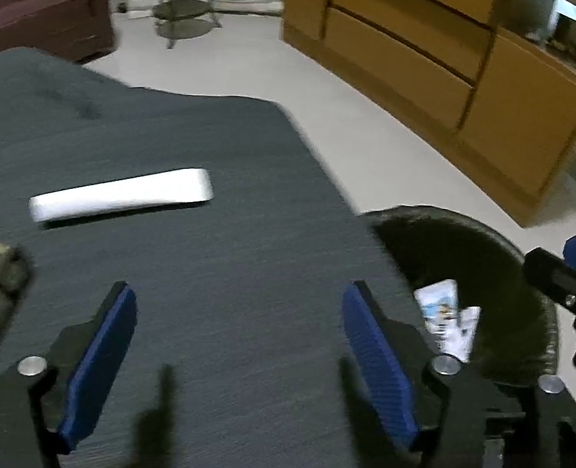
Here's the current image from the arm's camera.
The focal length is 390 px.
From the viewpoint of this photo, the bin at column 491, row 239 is 34.4 cm away.
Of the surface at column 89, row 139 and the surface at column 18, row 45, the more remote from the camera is the surface at column 18, row 45.
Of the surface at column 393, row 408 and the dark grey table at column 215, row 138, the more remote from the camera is the dark grey table at column 215, row 138.
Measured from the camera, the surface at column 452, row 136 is 112.9 cm away.
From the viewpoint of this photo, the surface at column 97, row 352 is 7.9 cm away.
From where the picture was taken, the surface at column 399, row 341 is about 8.9 cm away.
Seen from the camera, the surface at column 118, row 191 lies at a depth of 18.4 cm.
